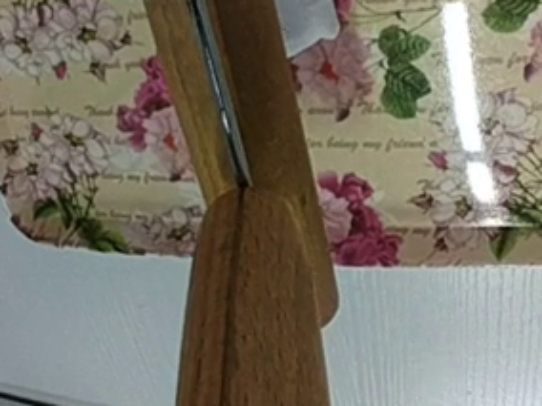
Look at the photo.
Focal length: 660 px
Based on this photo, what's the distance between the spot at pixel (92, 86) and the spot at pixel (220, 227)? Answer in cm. ~17.4 centimetres
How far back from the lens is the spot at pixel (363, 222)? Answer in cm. ~28.0 centimetres
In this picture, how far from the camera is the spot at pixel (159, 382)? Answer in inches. ~15.4 inches
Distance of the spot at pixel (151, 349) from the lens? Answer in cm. ~37.4 centimetres
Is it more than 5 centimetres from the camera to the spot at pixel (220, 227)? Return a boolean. true
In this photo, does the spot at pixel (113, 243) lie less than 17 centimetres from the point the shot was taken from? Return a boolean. false
